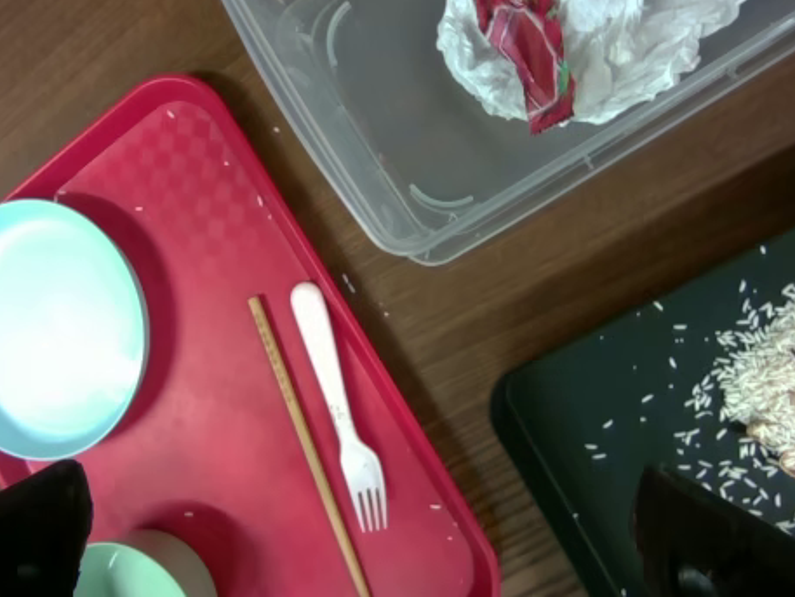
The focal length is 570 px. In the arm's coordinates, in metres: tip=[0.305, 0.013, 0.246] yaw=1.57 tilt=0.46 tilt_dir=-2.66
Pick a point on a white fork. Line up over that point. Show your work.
White fork: at (359, 460)
Going straight down, the gripper lands at: (456, 329)
Error right in the image ≈ -0.059 m
Error up in the image ≈ -0.084 m
Image right, in the arm's axes = (cos(yaw), sin(yaw)) = (cos(1.57), sin(1.57)) = (0.001, 1.000)
Image up, in the arm's axes = (-sin(yaw), cos(yaw)) = (-1.000, 0.001)
Move = error right · image right + error up · image up = -0.059 · (0.001, 1.000) + (-0.084) · (-1.000, 0.001) = (0.084, -0.059) m
Goal = tip + move = (0.305, 0.013) + (0.084, -0.059) = (0.389, -0.046) m
Distance to move = √(0.084² + (-0.059)²) = 0.103 m
Lined up to begin with (within 0.02 m)? 0.103 ≥ 0.02, so no
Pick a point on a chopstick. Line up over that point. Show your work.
Chopstick: at (254, 301)
Going straight down, the gripper lands at: (456, 329)
Error right in the image ≈ -0.131 m
Error up in the image ≈ 0.015 m
Image right, in the arm's axes = (cos(yaw), sin(yaw)) = (cos(1.57), sin(1.57)) = (0.001, 1.000)
Image up, in the arm's axes = (-sin(yaw), cos(yaw)) = (-1.000, 0.001)
Move = error right · image right + error up · image up = -0.131 · (0.001, 1.000) + 0.015 · (-1.000, 0.001) = (-0.015, -0.131) m
Goal = tip + move = (0.305, 0.013) + (-0.015, -0.131) = (0.290, -0.118) m
Distance to move = √((-0.015)² + (-0.131)²) = 0.132 m
Lined up to begin with (within 0.02 m)? 0.132 ≥ 0.02, so no
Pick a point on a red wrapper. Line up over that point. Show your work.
Red wrapper: at (526, 23)
Going straight down, the gripper lands at: (456, 329)
Error right in the image ≈ 0.037 m
Error up in the image ≈ 0.166 m
Image right, in the arm's axes = (cos(yaw), sin(yaw)) = (cos(1.57), sin(1.57)) = (0.001, 1.000)
Image up, in the arm's axes = (-sin(yaw), cos(yaw)) = (-1.000, 0.001)
Move = error right · image right + error up · image up = 0.037 · (0.001, 1.000) + 0.166 · (-1.000, 0.001) = (-0.166, 0.037) m
Goal = tip + move = (0.305, 0.013) + (-0.166, 0.037) = (0.139, 0.050) m
Distance to move = √((-0.166)² + 0.037²) = 0.170 m
Lined up to begin with (within 0.02 m)? 0.170 ≥ 0.02, so no
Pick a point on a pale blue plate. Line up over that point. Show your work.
Pale blue plate: at (39, 335)
Going straight down, the gripper lands at: (456, 329)
Error right in the image ≈ -0.305 m
Error up in the image ≈ -0.014 m
Image right, in the arm's axes = (cos(yaw), sin(yaw)) = (cos(1.57), sin(1.57)) = (0.001, 1.000)
Image up, in the arm's axes = (-sin(yaw), cos(yaw)) = (-1.000, 0.001)
Move = error right · image right + error up · image up = -0.305 · (0.001, 1.000) + (-0.014) · (-1.000, 0.001) = (0.014, -0.305) m
Goal = tip + move = (0.305, 0.013) + (0.014, -0.305) = (0.319, -0.292) m
Distance to move = √(0.014² + (-0.305)²) = 0.305 m
Lined up to begin with (within 0.02 m)? 0.305 ≥ 0.02, so no
